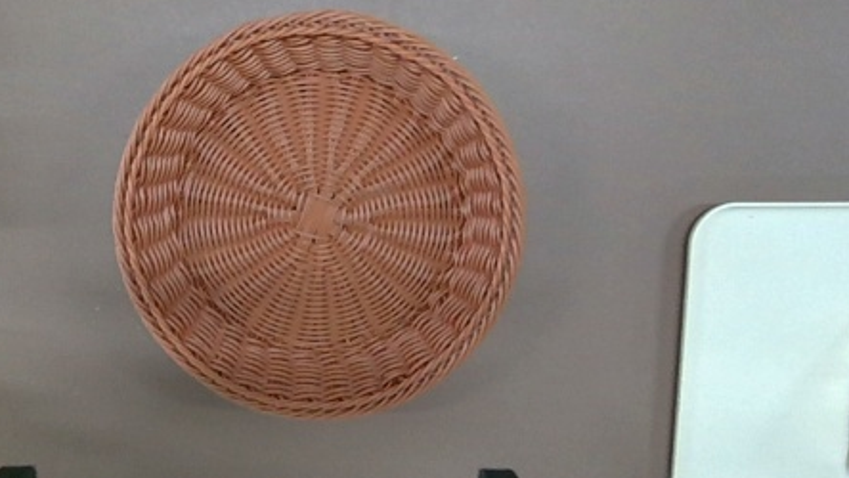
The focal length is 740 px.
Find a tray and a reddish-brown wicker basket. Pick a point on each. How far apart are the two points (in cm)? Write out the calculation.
Tray: at (786, 278), depth ≈ 58.7 cm
Reddish-brown wicker basket: at (320, 201), depth ≈ 57.0 cm
Offset in the image plane ≈ 37.6 cm
Depth offset = 58.7 - 57.0 = 1.7 cm
Straight-line distance = √(offset in the image plane² + depth offset²) = √(37.6² + 1.7²) = 37.6 cm
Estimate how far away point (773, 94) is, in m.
0.569
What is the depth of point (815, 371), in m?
0.599
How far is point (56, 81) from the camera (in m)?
0.570
